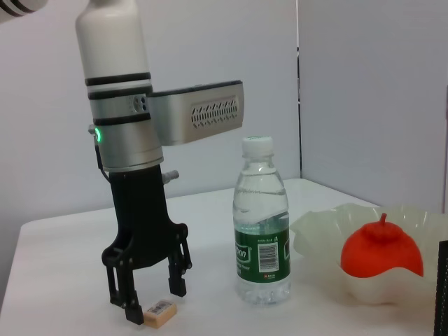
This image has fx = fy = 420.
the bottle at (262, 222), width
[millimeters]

Around 58 mm across.

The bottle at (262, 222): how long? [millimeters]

around 178 mm

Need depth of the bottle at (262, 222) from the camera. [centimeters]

Somewhere near 43.1 cm.

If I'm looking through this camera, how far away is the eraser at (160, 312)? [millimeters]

433 mm, roughly.

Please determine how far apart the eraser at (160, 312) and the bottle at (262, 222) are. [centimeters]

Straight line: 13.7 cm.

